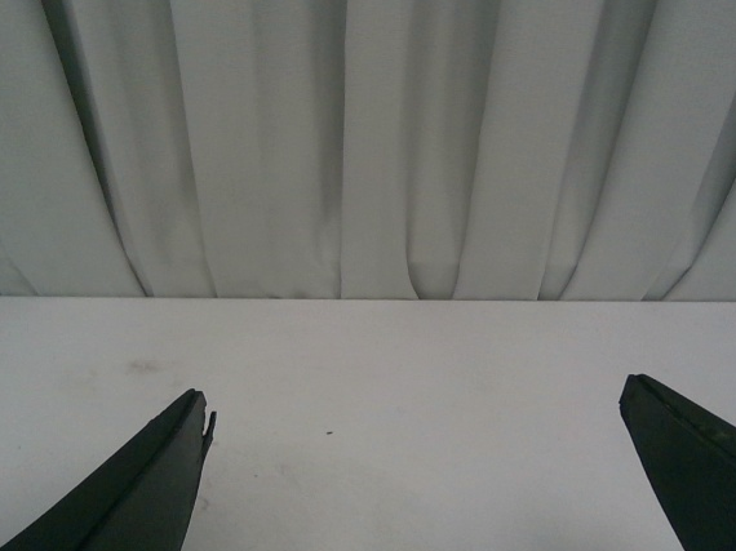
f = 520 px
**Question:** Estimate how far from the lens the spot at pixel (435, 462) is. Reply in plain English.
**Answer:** The estimated depth of the spot at pixel (435, 462) from the camera is 407 mm.

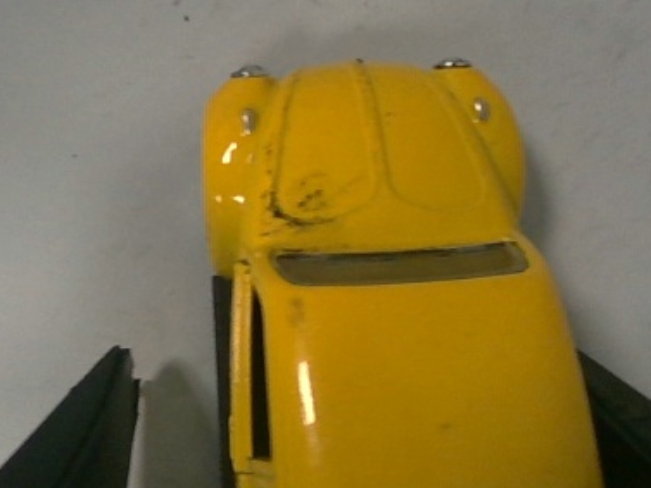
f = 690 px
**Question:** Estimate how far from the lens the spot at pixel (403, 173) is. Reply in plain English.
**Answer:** The estimated depth of the spot at pixel (403, 173) from the camera is 92 mm.

